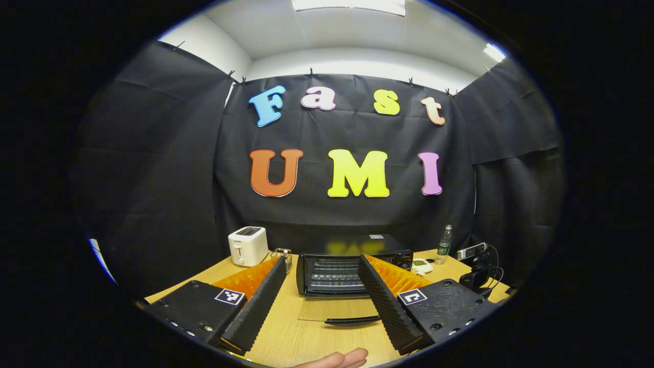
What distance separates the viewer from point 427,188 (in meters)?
0.776

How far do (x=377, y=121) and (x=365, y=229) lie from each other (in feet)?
2.274

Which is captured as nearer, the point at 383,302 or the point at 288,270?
the point at 383,302

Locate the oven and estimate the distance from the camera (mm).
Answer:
[340, 268], 522 mm

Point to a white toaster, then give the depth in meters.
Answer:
(248, 246), 0.524 meters

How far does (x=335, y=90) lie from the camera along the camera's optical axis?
90.3 centimetres

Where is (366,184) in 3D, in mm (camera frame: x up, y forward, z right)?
(16, 823, 215)

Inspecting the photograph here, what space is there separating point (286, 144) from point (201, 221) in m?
0.675

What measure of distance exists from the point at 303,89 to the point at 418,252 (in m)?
1.284

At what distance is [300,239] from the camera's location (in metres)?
0.781

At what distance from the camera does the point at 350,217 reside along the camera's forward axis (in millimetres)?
787

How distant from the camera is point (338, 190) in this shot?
817mm

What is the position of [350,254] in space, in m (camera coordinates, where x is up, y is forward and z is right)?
(-0.195, 0.381, 0.066)

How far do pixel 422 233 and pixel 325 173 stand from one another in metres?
0.666

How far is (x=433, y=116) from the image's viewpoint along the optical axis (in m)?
0.805

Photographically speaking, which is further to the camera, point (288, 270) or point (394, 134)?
point (394, 134)

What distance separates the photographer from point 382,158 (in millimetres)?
838

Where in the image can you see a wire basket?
[284, 252]

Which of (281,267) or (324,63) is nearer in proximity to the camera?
(281,267)

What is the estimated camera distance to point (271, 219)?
0.793m
